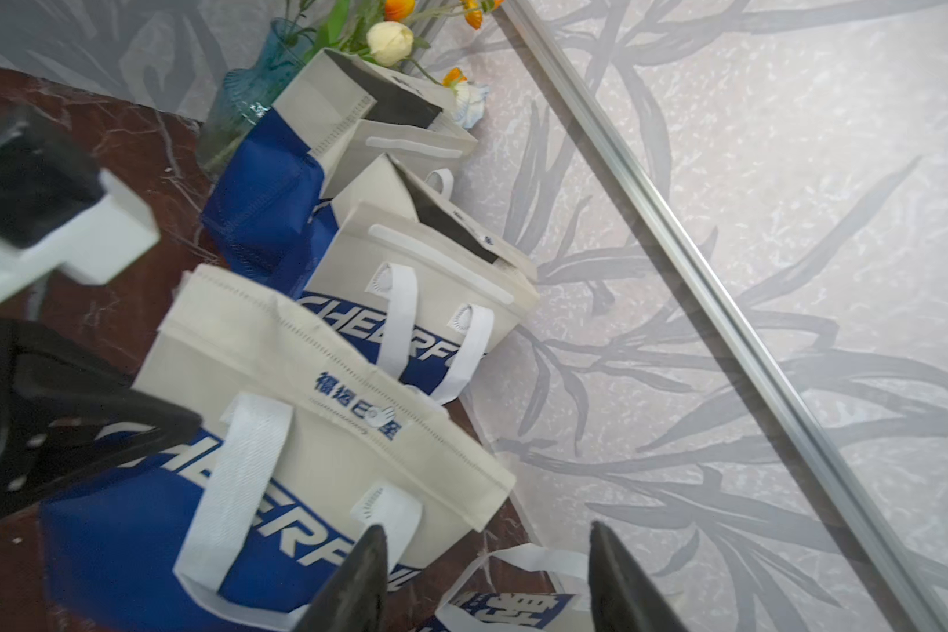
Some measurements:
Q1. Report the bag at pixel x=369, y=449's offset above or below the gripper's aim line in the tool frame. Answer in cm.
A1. down: 6.8 centimeters

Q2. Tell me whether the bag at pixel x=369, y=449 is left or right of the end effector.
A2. left

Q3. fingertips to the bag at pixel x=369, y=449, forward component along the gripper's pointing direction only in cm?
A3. 9.9 centimeters

